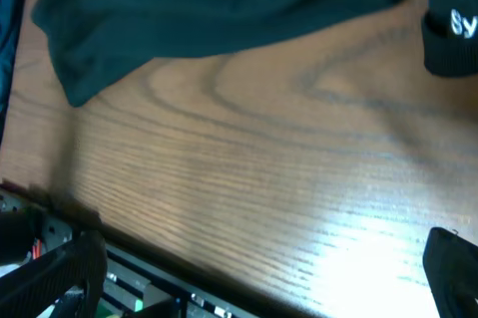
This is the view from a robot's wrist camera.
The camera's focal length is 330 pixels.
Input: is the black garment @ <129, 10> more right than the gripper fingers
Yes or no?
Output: No
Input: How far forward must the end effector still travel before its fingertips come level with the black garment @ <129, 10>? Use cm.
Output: 26.8 cm
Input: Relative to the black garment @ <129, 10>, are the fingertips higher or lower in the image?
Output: Lower
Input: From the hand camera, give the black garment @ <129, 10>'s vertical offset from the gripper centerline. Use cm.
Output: 5.3 cm up
